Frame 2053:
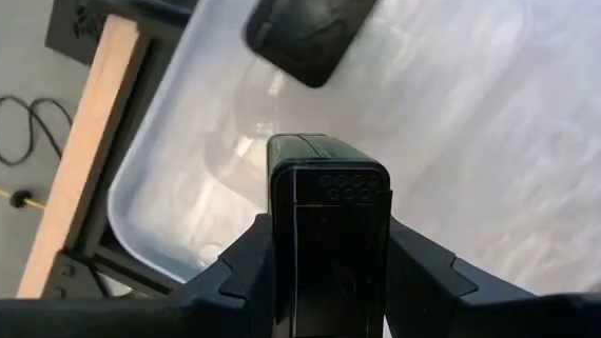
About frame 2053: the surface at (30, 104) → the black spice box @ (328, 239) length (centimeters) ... 139.0
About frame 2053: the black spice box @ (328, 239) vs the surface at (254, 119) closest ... black spice box @ (328, 239)
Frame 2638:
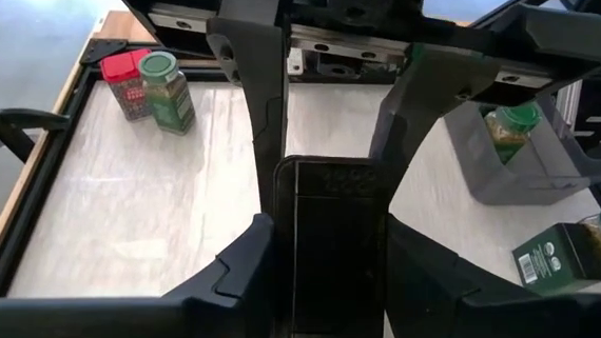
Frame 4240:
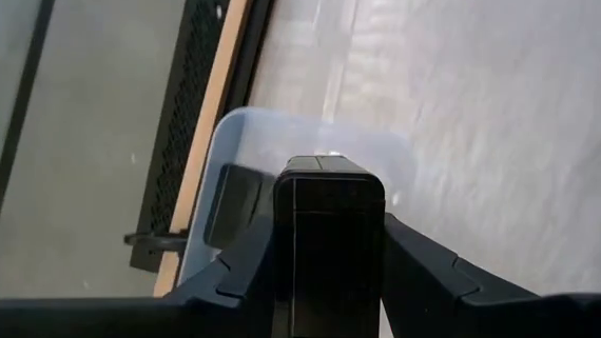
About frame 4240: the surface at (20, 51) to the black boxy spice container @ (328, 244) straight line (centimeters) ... 195.6
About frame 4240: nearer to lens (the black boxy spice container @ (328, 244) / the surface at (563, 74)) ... black boxy spice container @ (328, 244)
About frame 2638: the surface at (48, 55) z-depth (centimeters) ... 165.3
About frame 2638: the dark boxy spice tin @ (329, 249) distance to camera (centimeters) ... 9.0
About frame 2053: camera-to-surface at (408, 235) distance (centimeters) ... 8.7
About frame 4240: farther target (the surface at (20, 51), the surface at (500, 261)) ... surface at (20, 51)
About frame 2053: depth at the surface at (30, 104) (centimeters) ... 111.1
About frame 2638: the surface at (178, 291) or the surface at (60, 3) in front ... surface at (178, 291)
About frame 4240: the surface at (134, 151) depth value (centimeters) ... 133.4
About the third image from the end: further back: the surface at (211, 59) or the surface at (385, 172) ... surface at (211, 59)
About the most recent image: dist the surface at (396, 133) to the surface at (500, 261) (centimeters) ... 13.1
